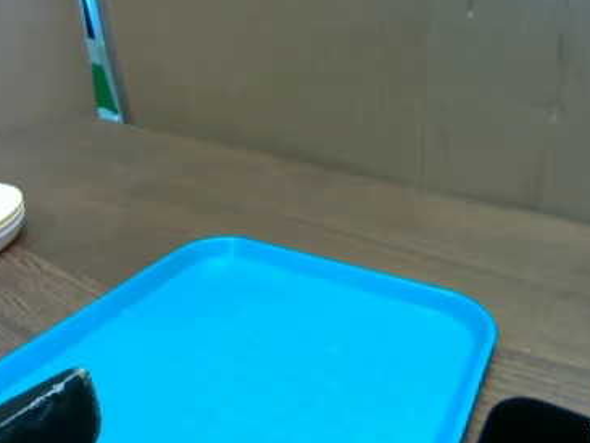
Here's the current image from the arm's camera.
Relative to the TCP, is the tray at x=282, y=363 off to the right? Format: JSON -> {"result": false}
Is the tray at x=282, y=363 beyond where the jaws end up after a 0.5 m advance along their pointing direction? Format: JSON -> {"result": false}
